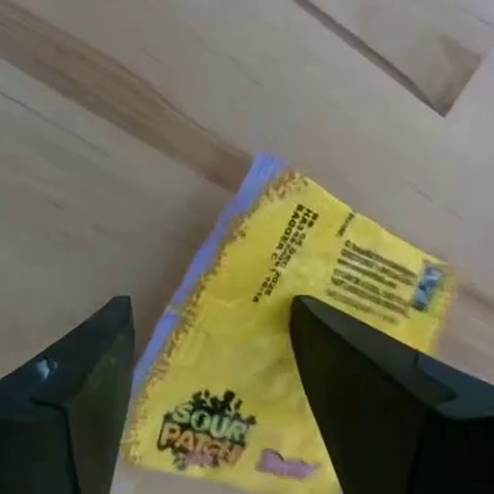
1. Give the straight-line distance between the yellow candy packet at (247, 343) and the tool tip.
0.8 centimetres
